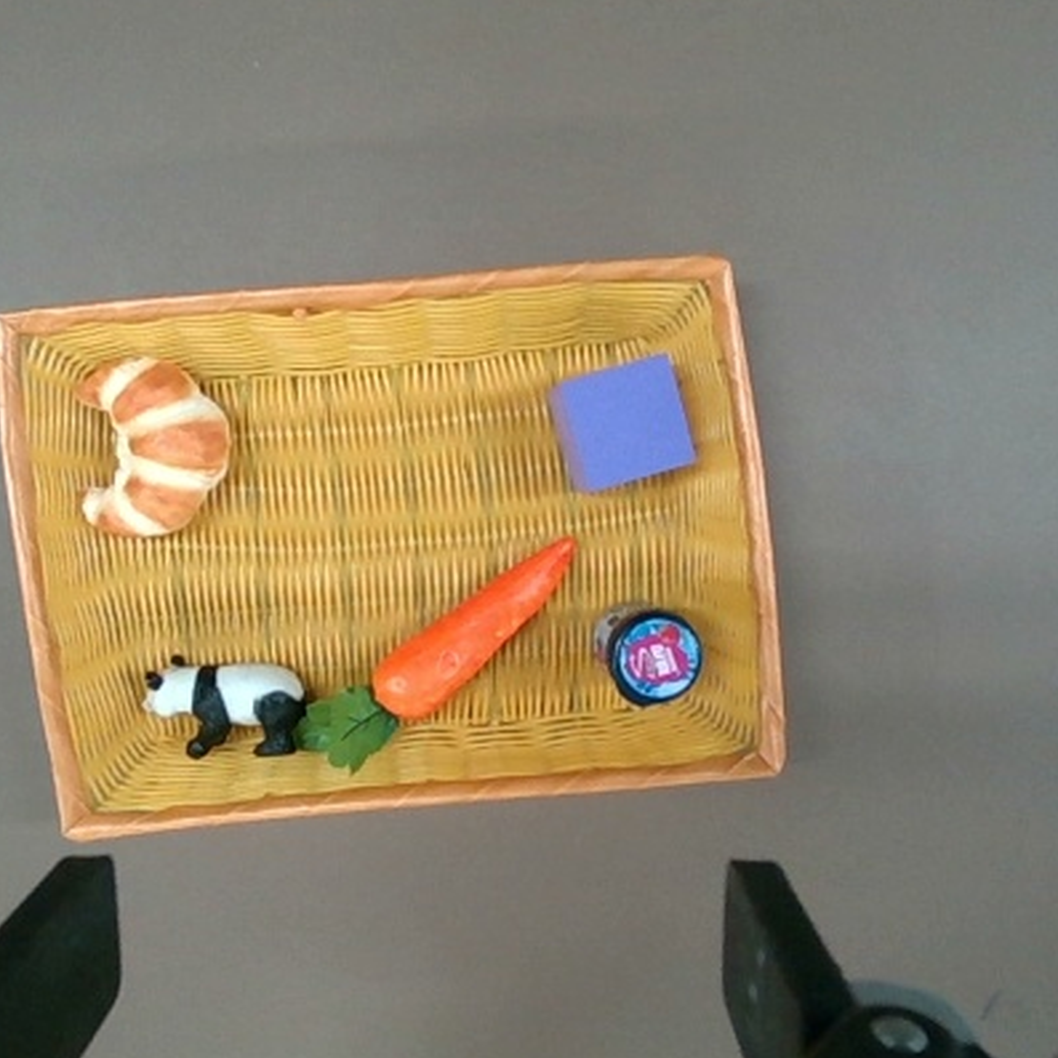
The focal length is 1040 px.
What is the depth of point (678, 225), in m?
0.614
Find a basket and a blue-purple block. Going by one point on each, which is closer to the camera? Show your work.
Basket: at (398, 473), depth ≈ 60.9 cm
Blue-purple block: at (622, 425), depth ≈ 55.1 cm
Comparison: 55.1 < 60.9
Closer to the camera: blue-purple block
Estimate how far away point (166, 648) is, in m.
0.607
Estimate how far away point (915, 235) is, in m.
0.618
